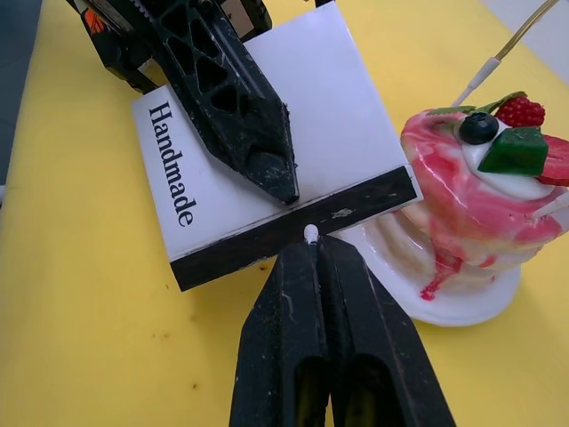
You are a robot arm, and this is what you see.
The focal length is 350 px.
By my estimate, the match at (309,235) is 0.104 metres from the camera.
Pixel (487,279) has a depth from the camera of 0.171 metres.
Given pixel (88,21) and pixel (88,151), the farther one from the lens is pixel (88,151).
Pixel (114,50) lies at roughly 0.127 metres from the camera.
